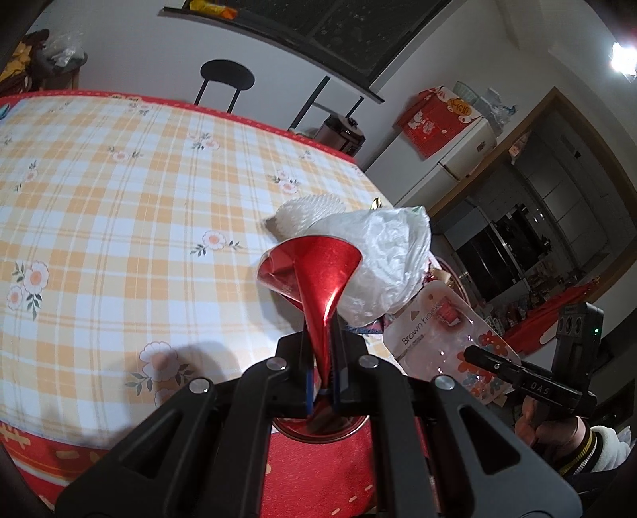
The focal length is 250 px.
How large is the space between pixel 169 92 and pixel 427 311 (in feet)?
4.653

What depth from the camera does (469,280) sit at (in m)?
3.059

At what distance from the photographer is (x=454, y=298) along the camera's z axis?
248 mm

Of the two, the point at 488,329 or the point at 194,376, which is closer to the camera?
the point at 194,376

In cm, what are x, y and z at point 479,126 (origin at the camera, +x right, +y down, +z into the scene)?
(110.0, -88.5, 124.0)

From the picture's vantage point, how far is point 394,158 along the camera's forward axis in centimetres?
179.2

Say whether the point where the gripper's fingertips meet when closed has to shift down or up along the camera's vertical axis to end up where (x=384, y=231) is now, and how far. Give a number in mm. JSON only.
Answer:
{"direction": "up", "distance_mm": 61}

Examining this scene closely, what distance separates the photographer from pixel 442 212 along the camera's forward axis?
2115 mm

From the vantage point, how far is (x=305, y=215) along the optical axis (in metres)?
0.335

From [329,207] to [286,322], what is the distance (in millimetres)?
191

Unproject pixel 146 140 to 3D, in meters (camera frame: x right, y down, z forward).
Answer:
(-0.297, -0.199, 0.311)

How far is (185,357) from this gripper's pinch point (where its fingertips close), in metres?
0.154

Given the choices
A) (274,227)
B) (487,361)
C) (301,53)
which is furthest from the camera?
(301,53)

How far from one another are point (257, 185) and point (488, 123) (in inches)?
67.01

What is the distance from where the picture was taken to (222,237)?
0.302 m

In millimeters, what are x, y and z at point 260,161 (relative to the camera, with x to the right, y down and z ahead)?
(-116, -188, 458)

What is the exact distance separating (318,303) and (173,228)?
260 millimetres

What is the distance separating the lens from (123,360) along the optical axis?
6.00 inches

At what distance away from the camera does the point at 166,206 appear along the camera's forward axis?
0.275m

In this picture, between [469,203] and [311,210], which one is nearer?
[311,210]

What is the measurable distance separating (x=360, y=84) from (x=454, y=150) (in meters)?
0.792

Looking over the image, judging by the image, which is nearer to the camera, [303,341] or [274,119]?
[303,341]

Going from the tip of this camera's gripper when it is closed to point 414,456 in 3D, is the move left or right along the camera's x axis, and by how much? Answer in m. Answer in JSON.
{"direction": "right", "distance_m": 0.020}

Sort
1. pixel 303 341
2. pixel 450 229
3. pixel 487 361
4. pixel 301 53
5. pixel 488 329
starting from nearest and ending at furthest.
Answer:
pixel 303 341 → pixel 487 361 → pixel 488 329 → pixel 301 53 → pixel 450 229

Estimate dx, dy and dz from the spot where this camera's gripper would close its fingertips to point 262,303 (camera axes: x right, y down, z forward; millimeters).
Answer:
(-67, 22, 151)

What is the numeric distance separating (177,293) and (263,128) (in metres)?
0.490

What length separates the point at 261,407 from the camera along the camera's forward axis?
5.2 cm
